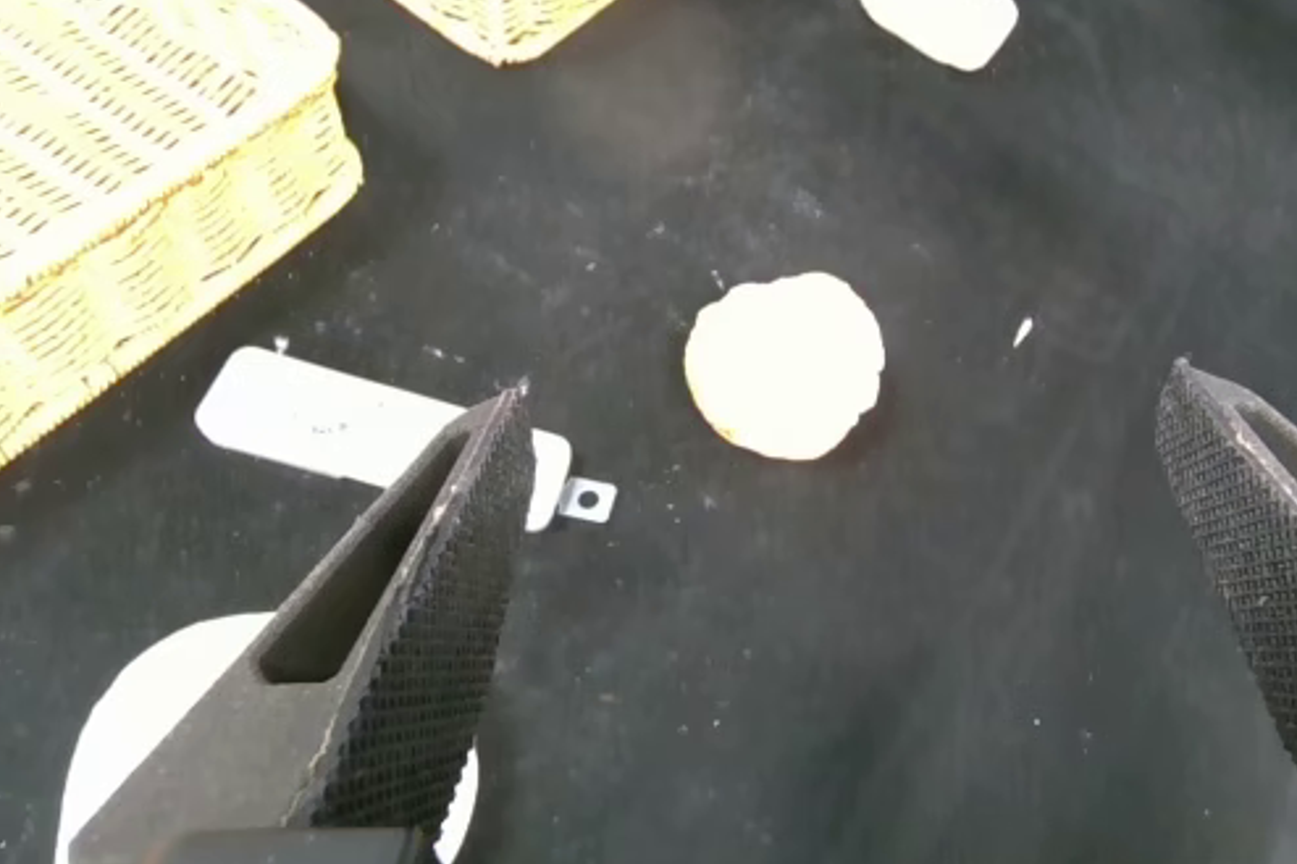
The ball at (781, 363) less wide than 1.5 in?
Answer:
Nope
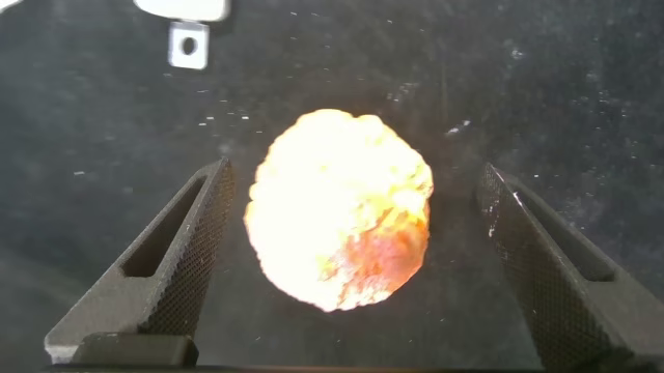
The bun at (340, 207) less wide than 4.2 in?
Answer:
Yep
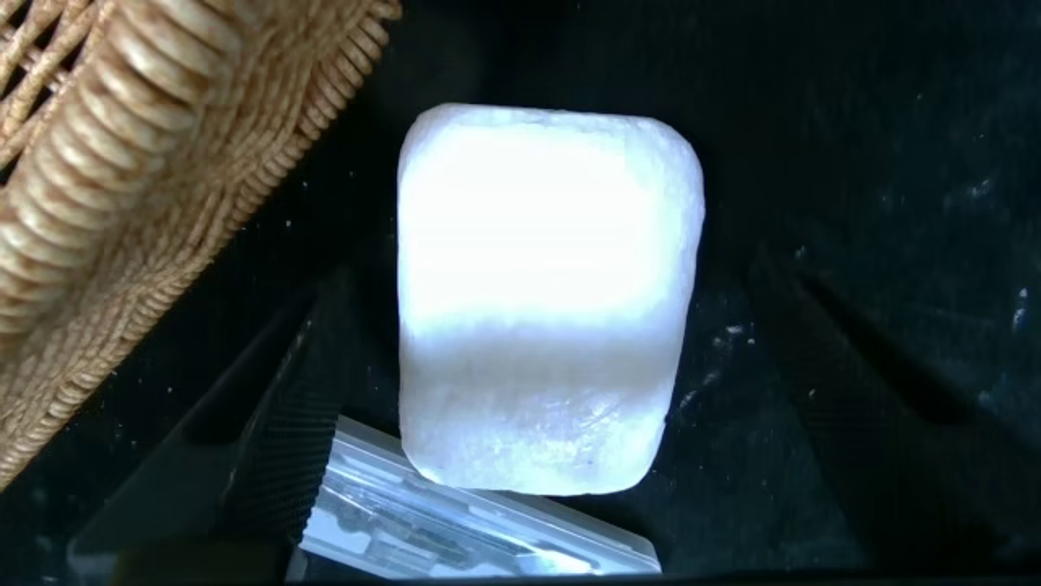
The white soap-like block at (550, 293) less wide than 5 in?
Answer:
Yep
